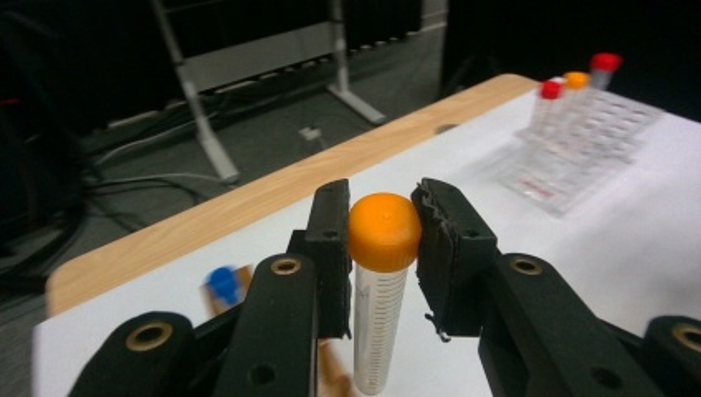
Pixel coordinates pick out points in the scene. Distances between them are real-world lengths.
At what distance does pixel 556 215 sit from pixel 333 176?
0.276 m

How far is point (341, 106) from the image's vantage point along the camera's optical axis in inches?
73.92

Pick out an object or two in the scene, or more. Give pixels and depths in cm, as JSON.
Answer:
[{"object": "orange-capped tube", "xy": [382, 280], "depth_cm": 9.2}]

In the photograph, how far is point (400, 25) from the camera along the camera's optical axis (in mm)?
2465

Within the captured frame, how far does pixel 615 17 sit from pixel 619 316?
3.318 ft

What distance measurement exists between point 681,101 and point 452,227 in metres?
1.136

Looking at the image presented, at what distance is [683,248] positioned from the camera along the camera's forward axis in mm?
346

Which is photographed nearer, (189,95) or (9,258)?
(9,258)

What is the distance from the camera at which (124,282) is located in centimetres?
38.5

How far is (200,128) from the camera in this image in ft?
5.314

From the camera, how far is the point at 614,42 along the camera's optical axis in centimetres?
98.0

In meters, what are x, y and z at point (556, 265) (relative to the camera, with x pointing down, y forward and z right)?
(0.064, 0.342, 0.197)

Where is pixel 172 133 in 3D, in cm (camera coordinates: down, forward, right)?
(-33.1, 179.8, -89.4)

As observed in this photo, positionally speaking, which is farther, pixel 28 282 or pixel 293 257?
pixel 28 282

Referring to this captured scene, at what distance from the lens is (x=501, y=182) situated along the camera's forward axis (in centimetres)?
43.5

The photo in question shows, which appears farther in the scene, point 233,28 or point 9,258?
point 233,28

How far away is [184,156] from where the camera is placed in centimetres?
164.2

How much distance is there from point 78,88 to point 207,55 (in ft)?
2.320
